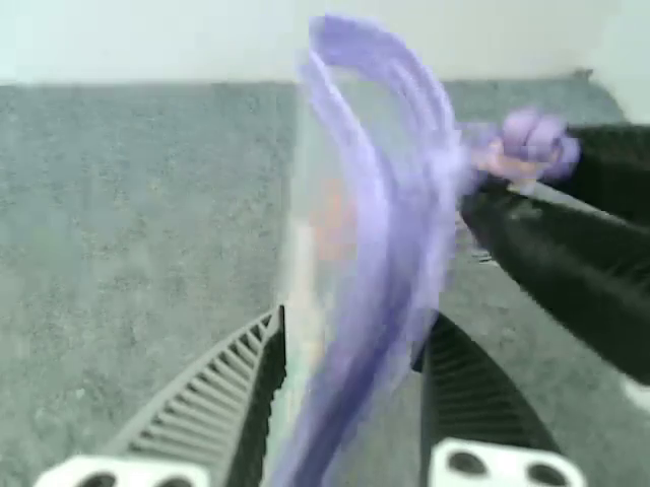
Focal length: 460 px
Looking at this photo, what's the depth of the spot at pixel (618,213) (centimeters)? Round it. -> 12
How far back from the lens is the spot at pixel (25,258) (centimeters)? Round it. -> 31
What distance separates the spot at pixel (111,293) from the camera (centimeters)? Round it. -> 31
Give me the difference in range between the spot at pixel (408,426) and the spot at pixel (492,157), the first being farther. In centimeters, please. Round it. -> 19
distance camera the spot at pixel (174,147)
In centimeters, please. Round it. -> 40
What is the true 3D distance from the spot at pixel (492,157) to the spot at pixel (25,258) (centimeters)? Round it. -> 31
